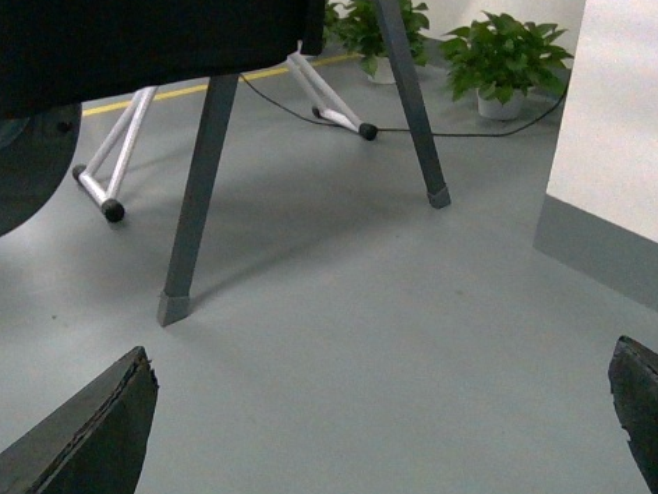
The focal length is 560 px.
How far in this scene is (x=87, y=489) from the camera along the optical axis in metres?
0.08

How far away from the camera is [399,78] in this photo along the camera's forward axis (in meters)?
1.04

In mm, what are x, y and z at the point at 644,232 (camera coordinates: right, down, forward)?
(520, -24, 912)

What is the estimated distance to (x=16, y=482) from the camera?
0.227 ft

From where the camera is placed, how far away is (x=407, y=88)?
1.05 metres

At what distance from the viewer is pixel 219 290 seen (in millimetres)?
1019

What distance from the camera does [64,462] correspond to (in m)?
0.07

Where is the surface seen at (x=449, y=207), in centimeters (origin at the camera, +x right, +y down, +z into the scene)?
(27.6, -9.2, 127.4)

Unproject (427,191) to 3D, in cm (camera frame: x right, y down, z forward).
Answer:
(23.3, -13.2, 132.1)

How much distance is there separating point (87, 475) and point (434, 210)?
122.3 cm

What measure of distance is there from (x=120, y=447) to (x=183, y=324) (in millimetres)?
892

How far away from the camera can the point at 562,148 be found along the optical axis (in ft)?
3.21

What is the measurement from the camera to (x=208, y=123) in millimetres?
810

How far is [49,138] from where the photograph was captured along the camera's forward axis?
0.64 m
